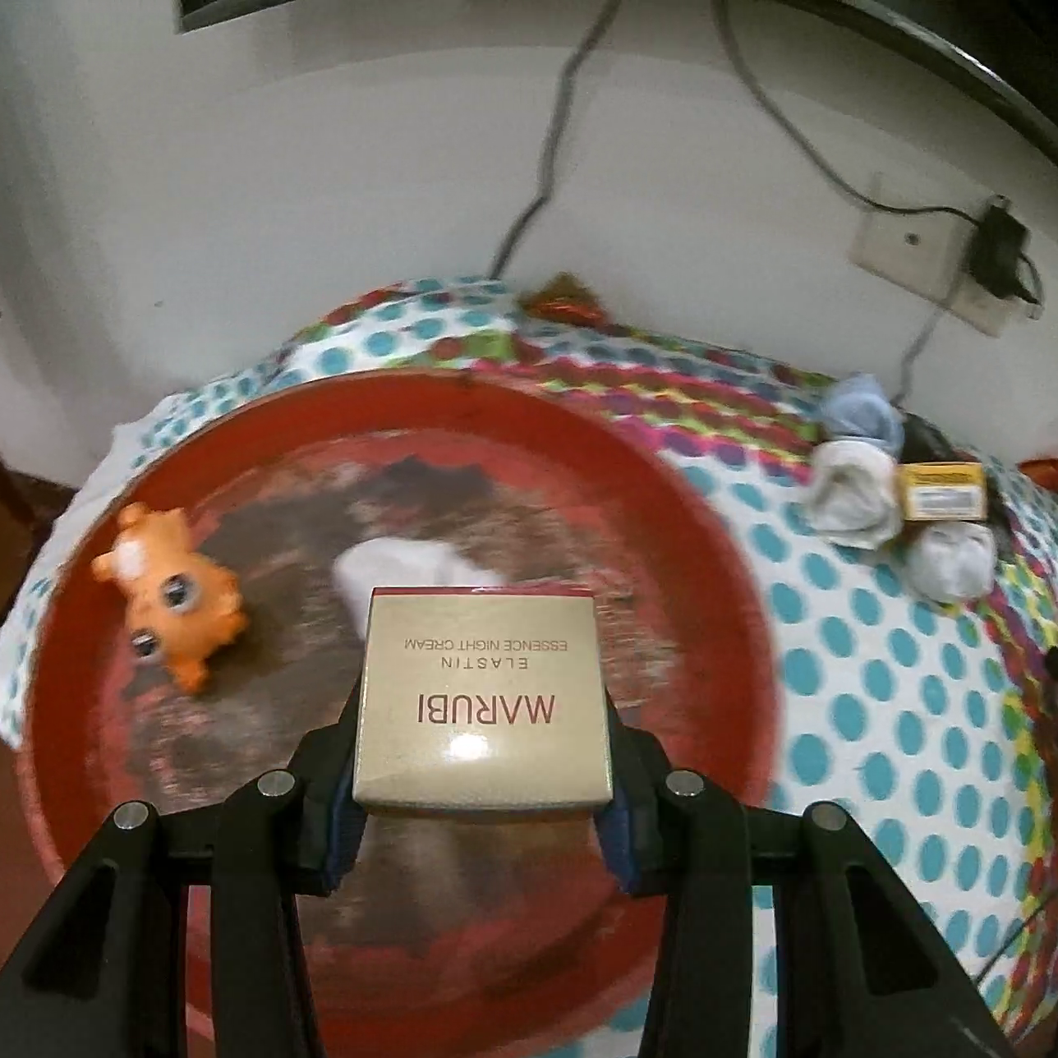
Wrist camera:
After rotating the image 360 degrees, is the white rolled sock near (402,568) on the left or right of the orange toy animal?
Right.
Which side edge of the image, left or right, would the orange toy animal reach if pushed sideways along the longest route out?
Right.
